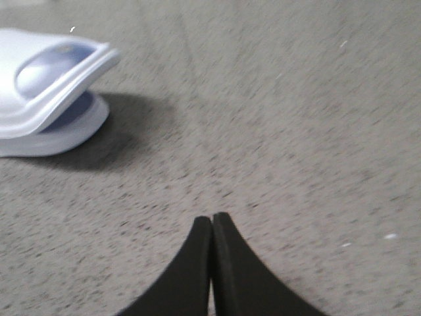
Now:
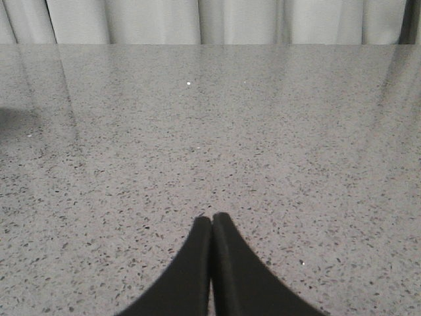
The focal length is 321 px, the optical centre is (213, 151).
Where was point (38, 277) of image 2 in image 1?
out of view
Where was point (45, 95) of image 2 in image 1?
[173, 76]
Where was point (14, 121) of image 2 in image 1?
[151, 118]
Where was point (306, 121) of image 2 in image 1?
out of view
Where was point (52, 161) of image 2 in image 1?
[199, 183]
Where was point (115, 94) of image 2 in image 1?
[249, 71]
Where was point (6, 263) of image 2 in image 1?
out of view
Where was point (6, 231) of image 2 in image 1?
hidden
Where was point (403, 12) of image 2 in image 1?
out of view
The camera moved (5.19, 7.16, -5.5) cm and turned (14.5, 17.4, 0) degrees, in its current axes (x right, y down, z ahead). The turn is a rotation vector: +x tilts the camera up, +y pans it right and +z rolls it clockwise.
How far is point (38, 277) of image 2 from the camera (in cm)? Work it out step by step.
Same point in image 1: out of view, so can't triangulate
Depth: about 16.9 cm
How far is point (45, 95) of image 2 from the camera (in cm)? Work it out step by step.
Same point in image 1: (173, 76)
Lens distortion: small
Corrected for the turn = (173, 76) rotated by (-14.5, -17.4, 0) degrees = (69, 156)
Disparity in y = 156 - 95 = 61 px
Pixels from centre = 156 - 151 = 5 px
Depth = (focal length * move down - pixels from centre * move ahead) / disparity = (321 * 7.16 - 5 * (-5.5)) / 61 = (2298.36 - (-27.5)) / 61 = 2325.86 / 61 = 38.1 cm
